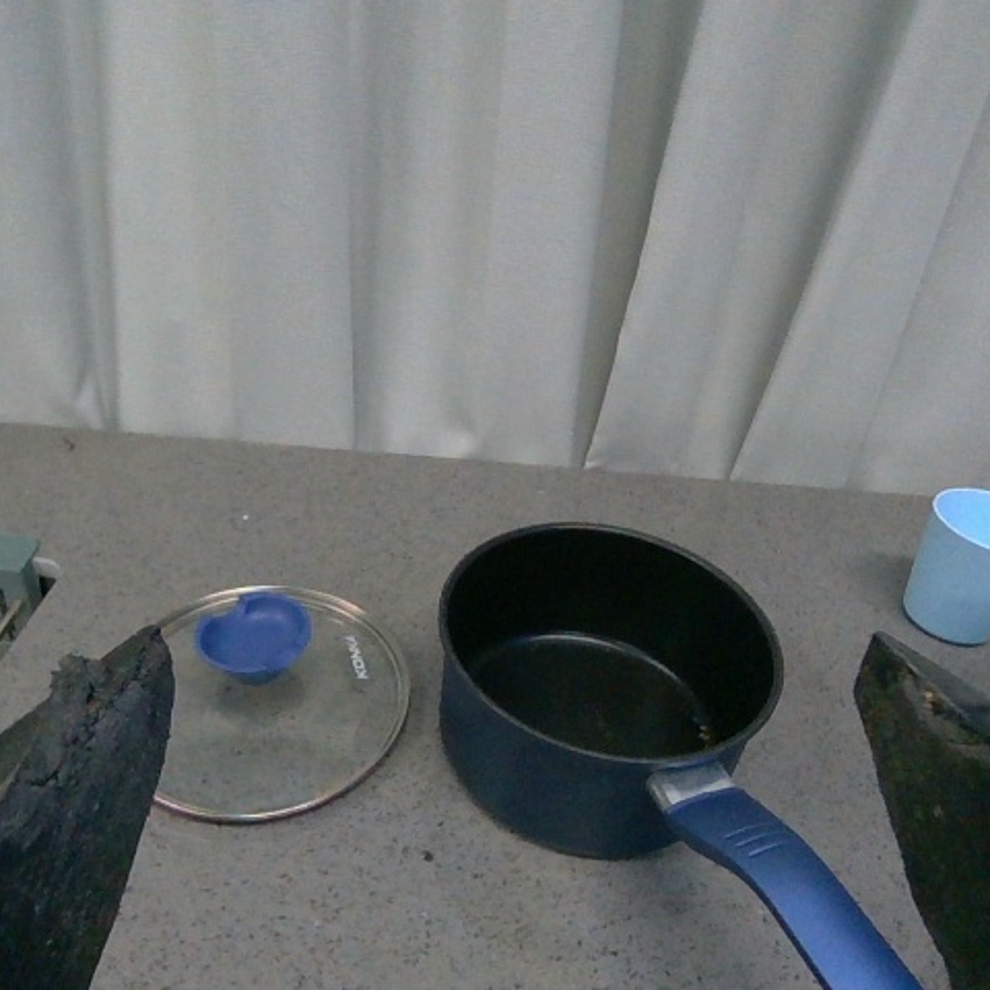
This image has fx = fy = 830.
To reach the pot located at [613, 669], the hand has to go right.
Pointing the fingers straight at the lid located at [293, 689] calls for a shift of four inches left and ten inches down.
Depth-wise, along the approach, the pot lies in front of the fingers by twelve inches.
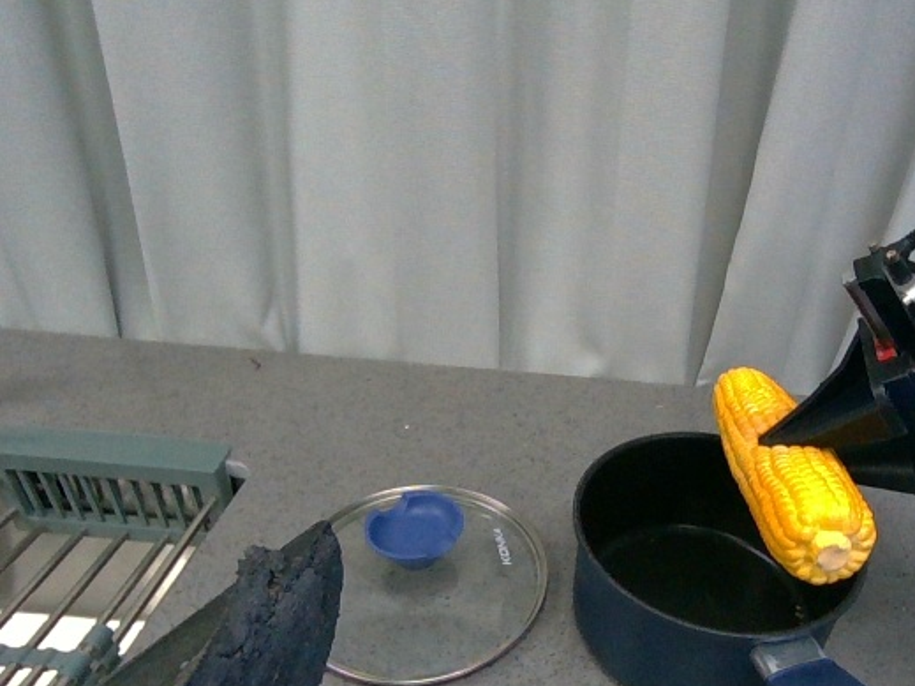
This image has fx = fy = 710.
To reach the lid located at [420, 637], the hand has to go left.
Depth-wise, along the approach, the lid located at [420, 637] lies in front of the fingers by nine inches.
